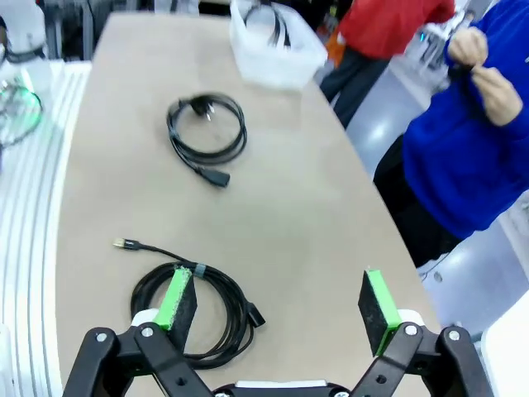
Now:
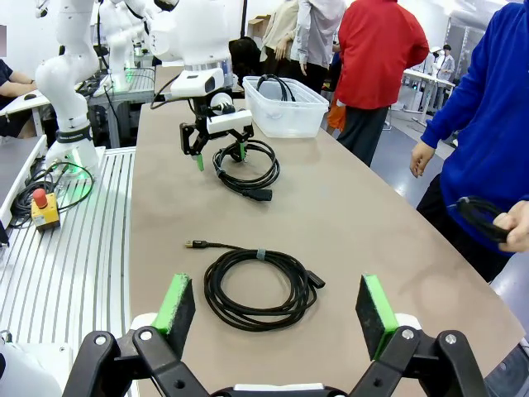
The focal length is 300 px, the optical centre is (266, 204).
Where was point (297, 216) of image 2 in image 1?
[255, 212]
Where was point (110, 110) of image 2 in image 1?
[86, 8]
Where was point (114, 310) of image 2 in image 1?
[47, 284]
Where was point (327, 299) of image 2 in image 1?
[264, 338]
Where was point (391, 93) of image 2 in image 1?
[398, 45]
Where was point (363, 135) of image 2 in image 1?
[356, 79]
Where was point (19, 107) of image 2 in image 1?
out of view
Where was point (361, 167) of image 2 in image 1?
[345, 144]
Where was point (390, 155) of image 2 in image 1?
[379, 100]
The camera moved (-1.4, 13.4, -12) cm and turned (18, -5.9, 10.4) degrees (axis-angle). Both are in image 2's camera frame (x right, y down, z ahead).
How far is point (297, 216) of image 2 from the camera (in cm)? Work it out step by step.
Match in image 1: (255, 212)
Lens distortion: small
Corrected for the turn = (255, 212) rotated by (-18, 5.9, -10.4) degrees = (297, 309)
Parallax in y = 309 − 216 = 93 px
Pixels from centre = 309 − 204 = 105 px
Depth = (focal length × move down − pixels from centre × move ahead) ÷ parallax = (300 × 13.4 − 105 × (-12)) ÷ 93 = (4020 − (-1260)) ÷ 93 = 5280 ÷ 93 = 56.8 cm
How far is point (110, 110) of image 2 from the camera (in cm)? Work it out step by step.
Match in image 1: (86, 8)
Lens distortion: too large to triangulate
Depth ≈ 180.2 cm
